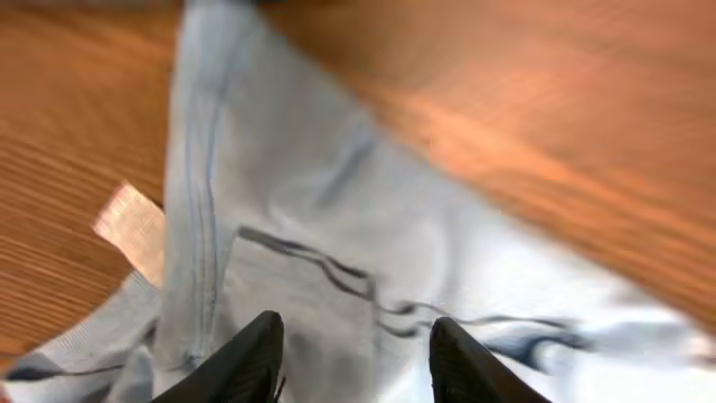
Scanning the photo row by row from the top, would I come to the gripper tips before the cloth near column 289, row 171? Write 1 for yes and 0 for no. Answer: 0
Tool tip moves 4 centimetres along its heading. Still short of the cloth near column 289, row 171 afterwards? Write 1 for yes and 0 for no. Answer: 1
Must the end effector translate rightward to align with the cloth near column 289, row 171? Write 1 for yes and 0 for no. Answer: 0
